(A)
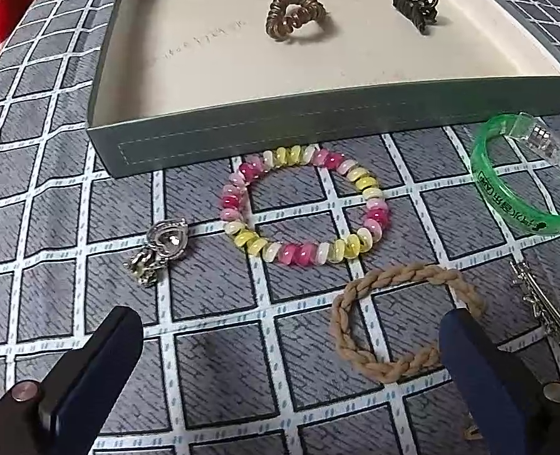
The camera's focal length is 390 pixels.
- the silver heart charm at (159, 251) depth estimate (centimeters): 15.6
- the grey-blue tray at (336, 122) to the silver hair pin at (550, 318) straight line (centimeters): 13.6
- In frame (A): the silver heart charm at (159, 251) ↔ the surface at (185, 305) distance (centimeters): 2.6
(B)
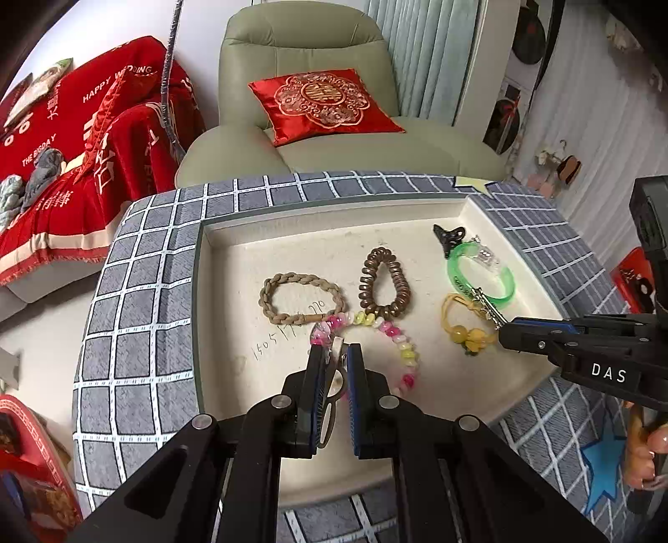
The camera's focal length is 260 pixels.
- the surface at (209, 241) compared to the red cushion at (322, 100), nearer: surface at (209, 241)
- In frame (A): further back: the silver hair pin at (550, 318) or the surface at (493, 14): surface at (493, 14)
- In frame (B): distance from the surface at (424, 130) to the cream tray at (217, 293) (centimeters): 89.4
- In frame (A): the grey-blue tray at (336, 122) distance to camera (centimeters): 17.9
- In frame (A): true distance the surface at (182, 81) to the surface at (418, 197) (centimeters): 14.9
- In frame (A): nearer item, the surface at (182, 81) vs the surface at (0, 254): surface at (0, 254)
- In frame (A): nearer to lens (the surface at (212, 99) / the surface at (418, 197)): surface at (418, 197)
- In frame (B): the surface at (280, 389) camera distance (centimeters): 14.8
